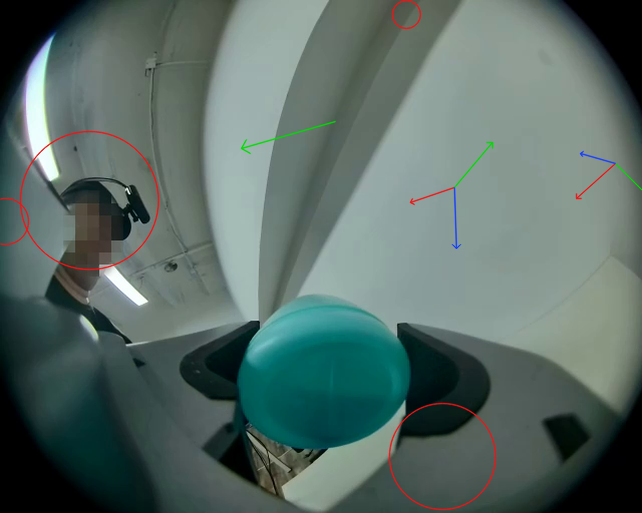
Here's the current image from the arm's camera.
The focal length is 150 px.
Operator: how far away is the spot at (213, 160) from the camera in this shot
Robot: ~0.723 m
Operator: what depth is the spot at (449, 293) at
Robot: ~0.279 m
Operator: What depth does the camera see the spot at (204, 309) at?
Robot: ~2.633 m
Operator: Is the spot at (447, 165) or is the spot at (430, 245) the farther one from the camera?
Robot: the spot at (430, 245)
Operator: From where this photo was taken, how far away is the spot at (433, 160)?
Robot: ~0.219 m
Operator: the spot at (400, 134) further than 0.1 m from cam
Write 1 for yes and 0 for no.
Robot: 1
